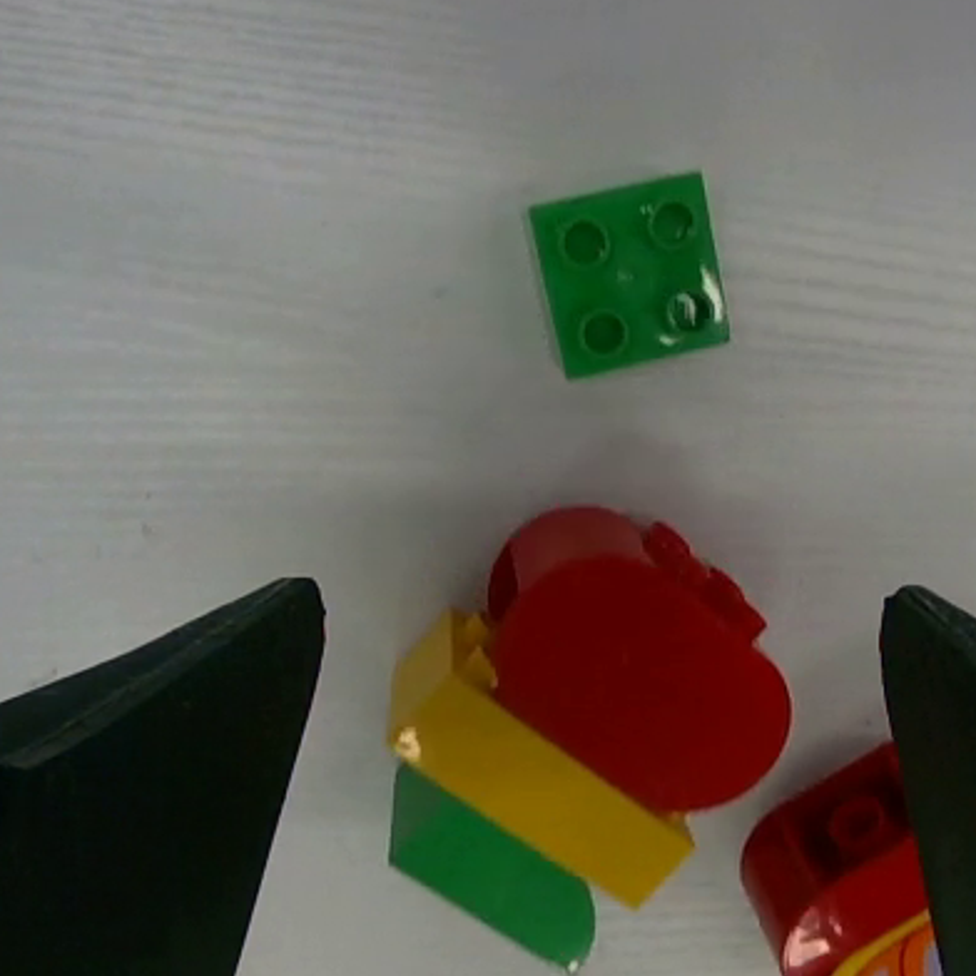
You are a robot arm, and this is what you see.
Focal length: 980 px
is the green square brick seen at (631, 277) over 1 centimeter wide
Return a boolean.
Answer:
true
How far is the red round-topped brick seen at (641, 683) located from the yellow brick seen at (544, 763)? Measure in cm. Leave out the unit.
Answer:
2.3
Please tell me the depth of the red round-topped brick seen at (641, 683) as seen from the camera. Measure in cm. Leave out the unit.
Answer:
17.9
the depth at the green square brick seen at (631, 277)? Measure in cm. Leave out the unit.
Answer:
16.8
